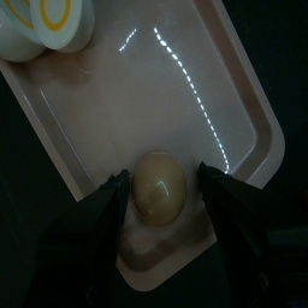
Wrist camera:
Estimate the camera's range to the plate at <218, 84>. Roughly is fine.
153mm
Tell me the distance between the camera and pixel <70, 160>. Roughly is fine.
147mm
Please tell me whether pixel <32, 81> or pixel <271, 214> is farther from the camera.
pixel <32, 81>
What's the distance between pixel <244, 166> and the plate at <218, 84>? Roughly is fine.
55mm
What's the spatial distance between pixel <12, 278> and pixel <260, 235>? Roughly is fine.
188mm
